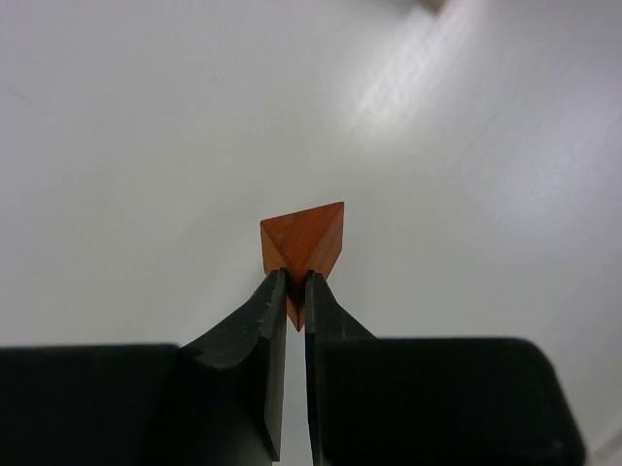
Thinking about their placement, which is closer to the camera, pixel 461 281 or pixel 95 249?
pixel 461 281

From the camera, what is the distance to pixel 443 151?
0.262m

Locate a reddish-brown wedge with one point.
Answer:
(303, 243)

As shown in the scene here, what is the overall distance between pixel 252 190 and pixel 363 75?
0.112 m

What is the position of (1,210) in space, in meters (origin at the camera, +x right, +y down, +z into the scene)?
(-0.253, -0.019, 0.305)

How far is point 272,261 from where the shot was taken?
0.530 ft

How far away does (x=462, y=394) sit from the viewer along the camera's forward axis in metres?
0.031

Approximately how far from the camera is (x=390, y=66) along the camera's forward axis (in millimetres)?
256

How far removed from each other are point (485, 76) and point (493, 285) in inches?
5.72

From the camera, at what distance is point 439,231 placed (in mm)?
272

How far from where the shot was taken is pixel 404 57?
9.99 inches

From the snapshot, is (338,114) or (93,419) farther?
(338,114)

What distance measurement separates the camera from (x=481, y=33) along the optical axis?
24.6 cm

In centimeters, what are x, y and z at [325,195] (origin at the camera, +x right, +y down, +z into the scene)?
(0.7, -2.7, 27.5)

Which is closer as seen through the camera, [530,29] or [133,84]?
[530,29]

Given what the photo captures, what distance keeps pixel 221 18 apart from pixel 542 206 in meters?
0.258

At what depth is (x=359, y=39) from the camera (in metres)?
0.255

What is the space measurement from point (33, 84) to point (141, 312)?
0.627 ft
